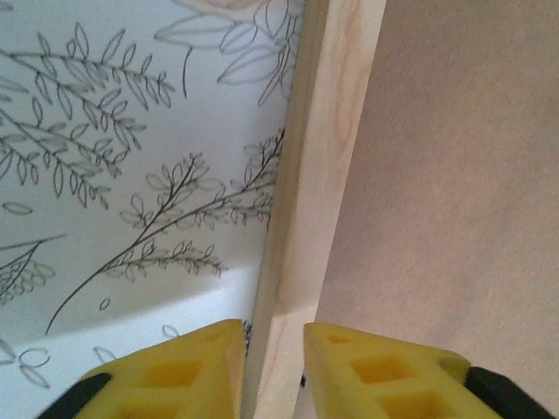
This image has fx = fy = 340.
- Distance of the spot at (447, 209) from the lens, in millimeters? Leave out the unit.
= 123
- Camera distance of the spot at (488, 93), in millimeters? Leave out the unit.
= 114
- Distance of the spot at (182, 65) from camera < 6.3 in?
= Yes
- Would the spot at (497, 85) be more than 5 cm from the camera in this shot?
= Yes
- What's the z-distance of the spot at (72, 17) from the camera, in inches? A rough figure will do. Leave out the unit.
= 3
